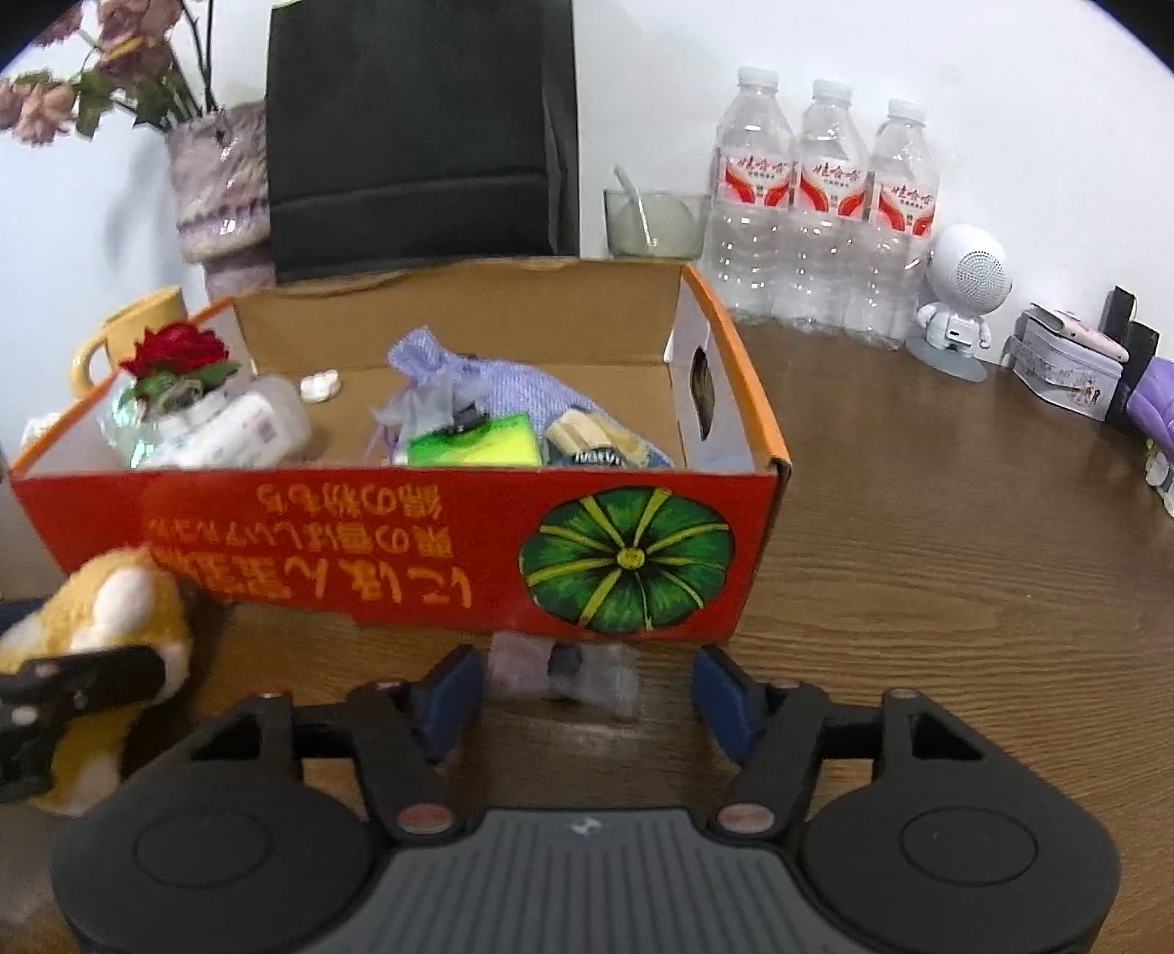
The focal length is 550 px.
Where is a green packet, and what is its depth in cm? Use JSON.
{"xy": [503, 442], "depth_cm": 19.1}
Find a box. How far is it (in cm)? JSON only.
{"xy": [332, 531], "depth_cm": 14.8}
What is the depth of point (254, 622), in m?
0.178
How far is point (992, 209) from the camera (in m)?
0.335
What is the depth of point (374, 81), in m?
0.281
